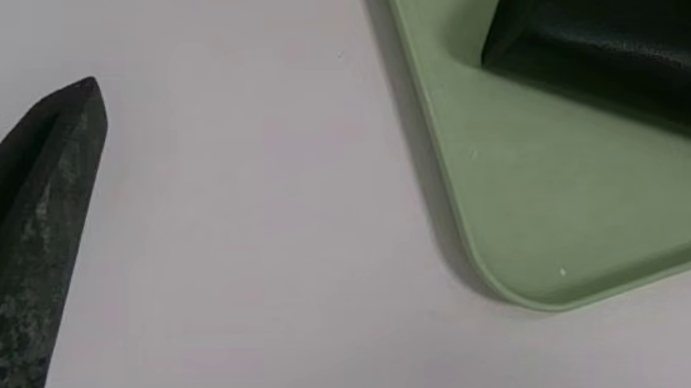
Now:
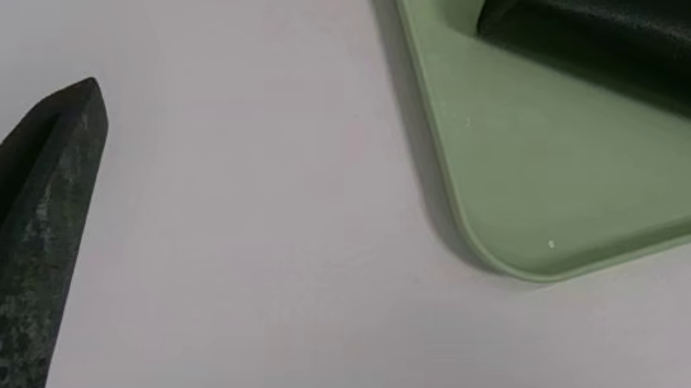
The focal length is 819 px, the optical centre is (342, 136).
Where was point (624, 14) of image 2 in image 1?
[626, 42]
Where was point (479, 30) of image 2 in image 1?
[483, 62]
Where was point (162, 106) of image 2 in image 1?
[171, 147]
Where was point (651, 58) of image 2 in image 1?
[655, 84]
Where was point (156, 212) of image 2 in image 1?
[168, 253]
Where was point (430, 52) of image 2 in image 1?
[435, 84]
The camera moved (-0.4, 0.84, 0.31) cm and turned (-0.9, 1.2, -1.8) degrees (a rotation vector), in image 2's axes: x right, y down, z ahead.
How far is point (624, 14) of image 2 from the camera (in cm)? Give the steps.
Match in image 1: (626, 42)
Lens distortion: small
With the camera's turn undone = (626, 42) rotated by (0.9, -1.2, 1.8) degrees = (610, 38)
Disparity in y = 38 - 14 = 24 px
Pixels from centre = 38 - 136 = -98 px
Depth = (focal length × move down - pixels from centre × move ahead) / disparity = (819 × 0.84 - (-98) × 0.31) / 24 = (687.96 - (-30.38)) / 24 = 718.34 / 24 = 29.9 cm
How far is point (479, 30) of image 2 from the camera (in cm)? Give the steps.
Match in image 1: (483, 62)
Lens distortion: small
With the camera's turn undone = (483, 62) rotated by (0.9, -1.2, 1.8) degrees = (468, 53)
Disparity in y = 53 - 30 = 23 px
Pixels from centre = 53 - 136 = -83 px
Depth = (focal length × move down - pixels from centre × move ahead) / disparity = (819 × 0.84 - (-83) × 0.31) / 23 = (687.96 - (-25.73)) / 23 = 713.69 / 23 = 31.0 cm
